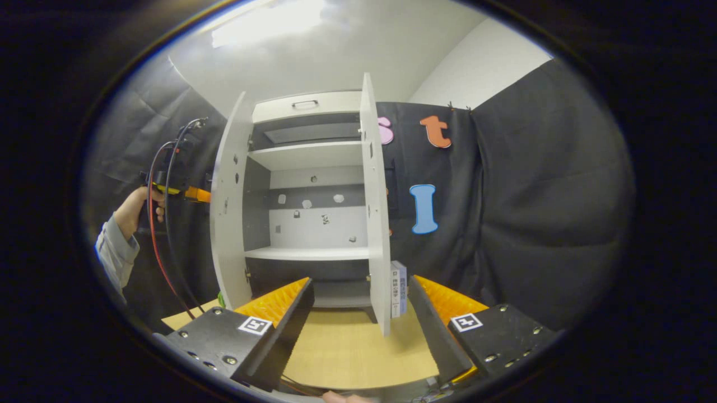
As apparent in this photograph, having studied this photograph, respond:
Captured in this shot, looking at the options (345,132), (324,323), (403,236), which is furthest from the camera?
(403,236)

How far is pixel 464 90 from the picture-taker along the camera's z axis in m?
1.066

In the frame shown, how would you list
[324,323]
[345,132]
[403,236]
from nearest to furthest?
[324,323] → [345,132] → [403,236]

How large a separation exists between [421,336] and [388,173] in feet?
3.029

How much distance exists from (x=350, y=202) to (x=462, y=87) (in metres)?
1.520

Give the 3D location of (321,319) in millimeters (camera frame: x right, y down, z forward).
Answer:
(-164, 555, 617)

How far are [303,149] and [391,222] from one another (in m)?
0.635

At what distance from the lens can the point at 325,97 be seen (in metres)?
0.653

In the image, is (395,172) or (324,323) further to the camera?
(395,172)

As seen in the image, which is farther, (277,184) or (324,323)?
(277,184)

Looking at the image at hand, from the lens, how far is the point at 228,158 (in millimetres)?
469

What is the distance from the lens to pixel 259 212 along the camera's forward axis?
75.0 cm

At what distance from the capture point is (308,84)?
1.767m

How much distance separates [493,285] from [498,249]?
0.280m

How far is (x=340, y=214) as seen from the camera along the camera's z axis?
912 mm

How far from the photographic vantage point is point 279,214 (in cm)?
88.0

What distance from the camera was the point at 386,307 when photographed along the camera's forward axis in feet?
1.104

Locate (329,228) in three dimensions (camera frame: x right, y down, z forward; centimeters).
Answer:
(-15.4, 13.3, 90.0)

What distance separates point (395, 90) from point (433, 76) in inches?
26.67

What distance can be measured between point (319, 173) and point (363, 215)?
33.7cm

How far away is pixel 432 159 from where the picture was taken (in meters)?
1.017

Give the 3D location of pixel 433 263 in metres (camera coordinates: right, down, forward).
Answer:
(0.457, 0.403, 0.995)

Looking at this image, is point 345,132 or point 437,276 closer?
point 345,132
